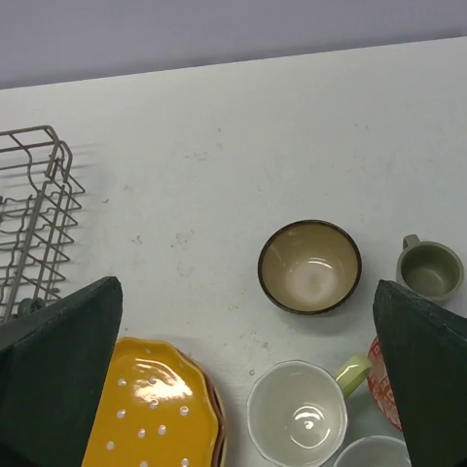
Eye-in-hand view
How far ahead of your fingertips is the dark brown bowl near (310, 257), counting only the way the gripper faces? About 22.3 cm
how far forward along the gripper's pointing direction is the orange plate near (156, 427) relative to the finger tips About 3.9 cm
distance left right from fingers to the dark brown bowl? Right: 7.1 cm
What is the lateral distance, with direction, from the gripper tips to the orange plate near (156, 427)? Left: 9.5 cm
